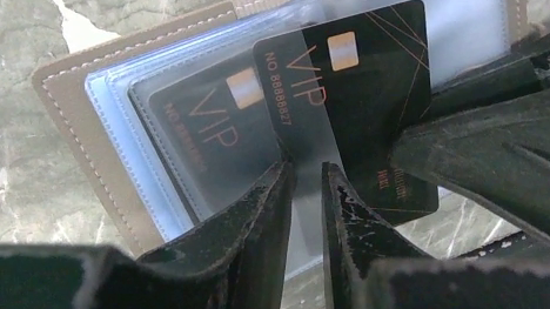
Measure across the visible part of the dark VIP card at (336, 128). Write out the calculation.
True size ≈ 5.1 cm
Endpoints: (282, 142), (428, 106)
Size in pixels = √((428 − 282)² + (142 − 106)²) = 150 px
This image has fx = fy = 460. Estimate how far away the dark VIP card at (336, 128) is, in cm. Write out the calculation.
Depth = focal length × true size / size in pixels = 460 × 5.1 / 150 = 15.6 cm
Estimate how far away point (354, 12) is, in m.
0.151
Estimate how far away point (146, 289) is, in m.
0.041
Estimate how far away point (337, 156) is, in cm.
15.4
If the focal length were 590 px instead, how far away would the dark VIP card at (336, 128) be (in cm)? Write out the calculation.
Depth = focal length × true size / size in pixels = 590 × 5.1 / 150 = 20.1 cm
